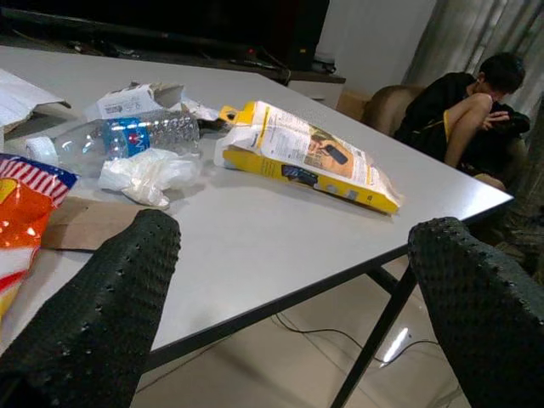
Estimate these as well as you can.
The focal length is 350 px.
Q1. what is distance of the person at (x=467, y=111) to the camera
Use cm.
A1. 146.1 centimeters

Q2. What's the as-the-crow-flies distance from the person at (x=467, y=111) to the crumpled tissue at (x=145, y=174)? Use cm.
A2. 154.4 centimeters

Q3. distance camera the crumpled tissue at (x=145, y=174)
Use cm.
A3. 28.8 centimeters

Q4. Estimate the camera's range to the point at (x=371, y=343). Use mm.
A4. 716 millimeters

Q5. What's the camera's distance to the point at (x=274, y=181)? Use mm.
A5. 388 millimeters

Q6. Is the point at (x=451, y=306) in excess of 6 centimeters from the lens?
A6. yes

